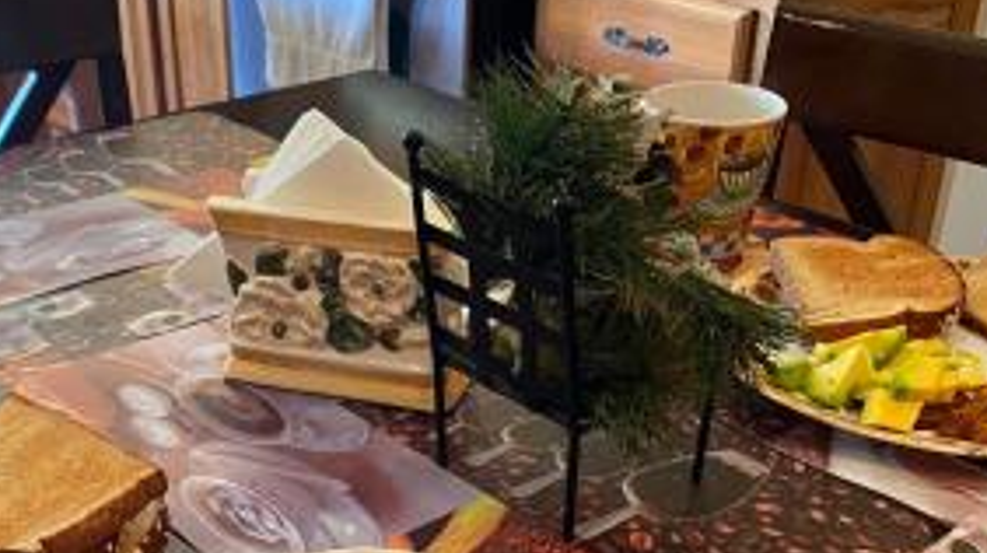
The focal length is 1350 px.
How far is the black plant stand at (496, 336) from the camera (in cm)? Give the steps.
Endpoints: (409, 132), (571, 537)
True size ≈ 24.2 cm
Size in pixels = √((571 - 409)² + (537 - 132)²) = 436 px
Depth = focal length × true size / size in pixels = 1350 × 24.2 / 436 = 74.9 cm
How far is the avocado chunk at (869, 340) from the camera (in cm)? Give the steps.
Endpoints: (814, 358), (910, 336)
True size ≈ 6.4 cm
Size in pixels = √((910 - 814)² + (358 - 336)²) = 98 px
Depth = focal length × true size / size in pixels = 1350 × 6.4 / 98 = 88.2 cm
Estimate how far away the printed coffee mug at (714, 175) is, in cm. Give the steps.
Endpoints: (718, 80), (719, 269)
True size ≈ 13.0 cm
Size in pixels = √((719 - 718)² + (269 - 80)²) = 189 px
Depth = focal length × true size / size in pixels = 1350 × 13.0 / 189 = 92.9 cm
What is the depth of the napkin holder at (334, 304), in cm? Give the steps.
Endpoints: (228, 334), (429, 334)
True size ≈ 13.1 cm
Size in pixels = 429 - 228 = 201 px
Depth = focal length × true size / size in pixels = 1350 × 13.1 / 201 = 88.0 cm
